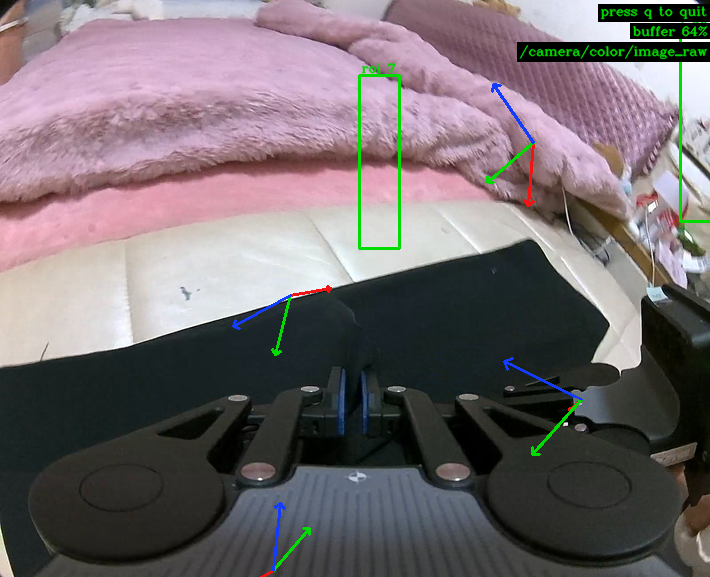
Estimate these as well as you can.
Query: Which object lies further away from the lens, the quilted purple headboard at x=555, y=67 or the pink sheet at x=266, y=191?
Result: the quilted purple headboard
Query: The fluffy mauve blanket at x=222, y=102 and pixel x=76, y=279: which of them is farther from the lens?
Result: the fluffy mauve blanket at x=222, y=102
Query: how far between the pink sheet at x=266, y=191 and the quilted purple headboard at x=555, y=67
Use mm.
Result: about 1501 mm
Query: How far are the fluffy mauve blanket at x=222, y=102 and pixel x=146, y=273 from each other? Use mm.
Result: about 214 mm
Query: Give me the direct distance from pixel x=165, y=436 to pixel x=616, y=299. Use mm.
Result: about 670 mm
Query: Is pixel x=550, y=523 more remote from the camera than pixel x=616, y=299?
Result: no
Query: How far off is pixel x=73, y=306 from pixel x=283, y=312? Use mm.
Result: about 191 mm
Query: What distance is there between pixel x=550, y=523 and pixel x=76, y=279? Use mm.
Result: about 346 mm
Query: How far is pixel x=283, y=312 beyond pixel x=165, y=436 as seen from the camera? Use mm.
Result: about 191 mm
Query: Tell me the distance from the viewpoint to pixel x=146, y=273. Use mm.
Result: about 251 mm
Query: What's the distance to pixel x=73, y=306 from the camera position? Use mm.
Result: about 206 mm
